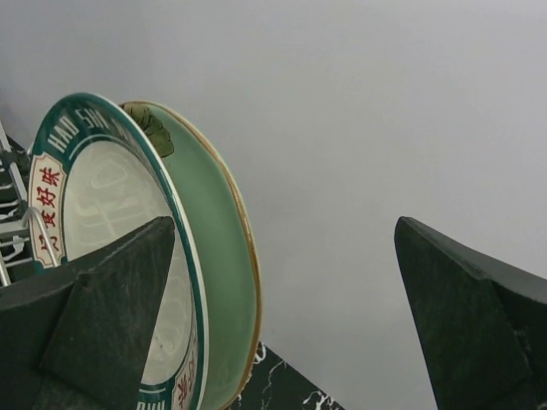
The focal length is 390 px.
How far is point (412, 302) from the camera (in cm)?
13.1
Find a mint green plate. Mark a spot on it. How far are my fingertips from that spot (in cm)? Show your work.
Where the fingertips would meet: pixel (282, 226), depth: about 14.9 cm
Mint green plate: pixel (200, 175), depth: about 19.0 cm
Forward = object depth - fingertip depth = 19.0 - 14.9 = 4.1 cm
Right of the fingertips: about -4.1 cm
Down from the fingertips: about -1.9 cm
Distance = sqrt(forward^2 + right^2 + down^2) = sqrt(4.1^2 + (-4.1)^2 + (-1.9)^2) = 6.1 cm
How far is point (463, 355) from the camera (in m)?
0.093
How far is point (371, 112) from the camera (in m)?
0.360
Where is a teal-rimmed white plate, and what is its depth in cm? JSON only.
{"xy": [100, 183], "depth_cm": 24.1}
